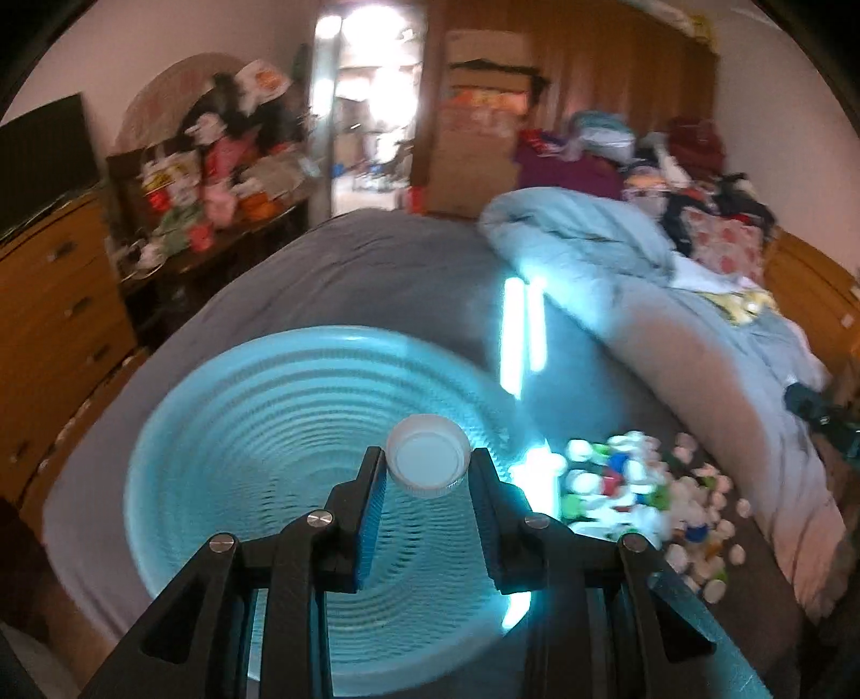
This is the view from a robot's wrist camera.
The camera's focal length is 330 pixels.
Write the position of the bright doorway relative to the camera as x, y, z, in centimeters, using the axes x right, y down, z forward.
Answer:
[-73.5, -362.4, 345.8]
